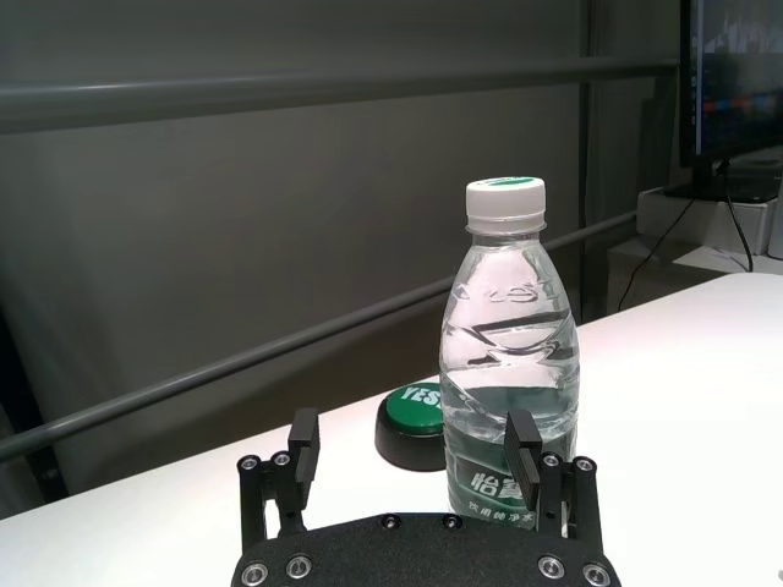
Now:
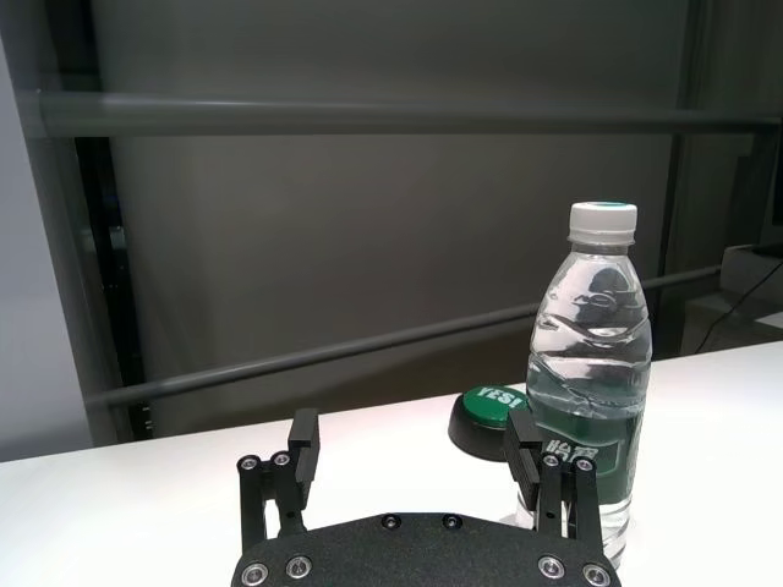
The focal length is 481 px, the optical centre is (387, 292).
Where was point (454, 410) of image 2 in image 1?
[378, 418]
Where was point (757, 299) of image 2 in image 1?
[672, 239]
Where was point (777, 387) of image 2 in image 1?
[703, 334]
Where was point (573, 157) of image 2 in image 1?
[484, 115]
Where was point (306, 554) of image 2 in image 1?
on the gripper
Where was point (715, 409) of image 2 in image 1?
[648, 369]
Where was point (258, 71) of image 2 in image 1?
[118, 49]
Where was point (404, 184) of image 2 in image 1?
[309, 162]
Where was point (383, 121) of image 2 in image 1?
[268, 96]
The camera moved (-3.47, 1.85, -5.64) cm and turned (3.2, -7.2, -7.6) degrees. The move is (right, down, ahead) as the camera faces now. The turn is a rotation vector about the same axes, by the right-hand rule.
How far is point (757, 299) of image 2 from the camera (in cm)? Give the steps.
Same point in image 1: (672, 239)
Lens distortion: small
With the camera's turn undone = (672, 239) rotated by (-3.2, 7.2, 7.6) degrees = (763, 308)
Parallax in y = 308 - 299 = 9 px, too small to triangulate
Estimated depth ≈ 103.9 cm
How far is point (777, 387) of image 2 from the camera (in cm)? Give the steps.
Same point in image 1: (703, 334)
Lens distortion: small
With the camera's turn undone = (703, 334) rotated by (-3.2, 7.2, 7.6) degrees = (790, 417)
Parallax in y = 417 - 387 = 30 px
Pixels from centre = 417 - 292 = 125 px
Depth = (focal length · move down - pixels from centre · move ahead) / parallax = (481 · 1.85 - 125 · (-5.64)) / 30 = (889.85 - (-705)) / 30 = 1594.85 / 30 = 53.2 cm
